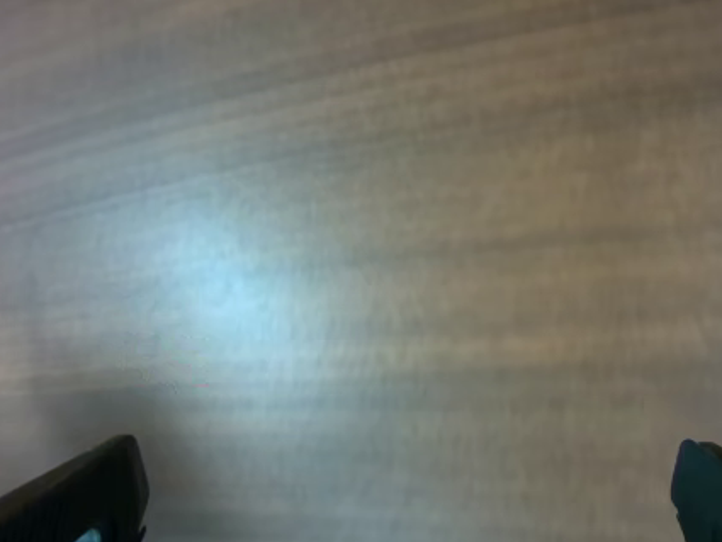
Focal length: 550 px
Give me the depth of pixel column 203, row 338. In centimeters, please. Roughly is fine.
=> Somewhere near 30 cm.
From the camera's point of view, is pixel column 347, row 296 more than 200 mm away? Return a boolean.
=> True
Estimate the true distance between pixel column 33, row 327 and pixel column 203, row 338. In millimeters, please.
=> It comes to 123 mm.
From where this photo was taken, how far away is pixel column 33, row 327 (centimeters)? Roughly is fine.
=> Maybe 35 cm.
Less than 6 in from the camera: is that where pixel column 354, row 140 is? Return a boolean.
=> False
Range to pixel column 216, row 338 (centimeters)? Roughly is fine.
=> I'd estimate 30 cm.
